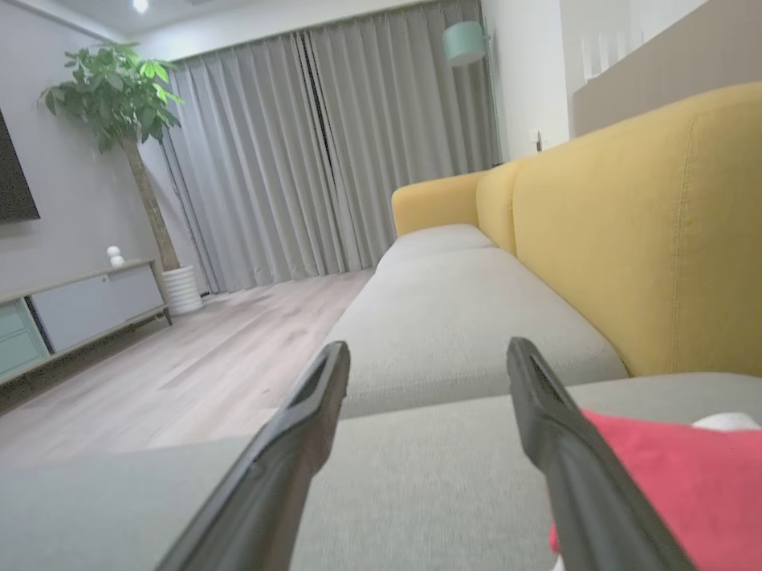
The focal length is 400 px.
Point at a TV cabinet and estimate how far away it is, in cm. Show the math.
Position in the image: (30, 321)
Edge pixels: (10, 296), (40, 366)
Span in pixels = √((40 - 10)² + (366 - 296)²) = 76 px
Real span ≈ 36.1 cm
Distance = focal length · real span / span in pixels = 400 · 36.1 / 76 = 190.0 cm
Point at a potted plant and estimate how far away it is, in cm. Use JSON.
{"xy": [119, 96], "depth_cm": 264.3}
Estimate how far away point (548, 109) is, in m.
1.894
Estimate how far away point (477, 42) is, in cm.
276.1
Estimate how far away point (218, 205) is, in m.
3.699
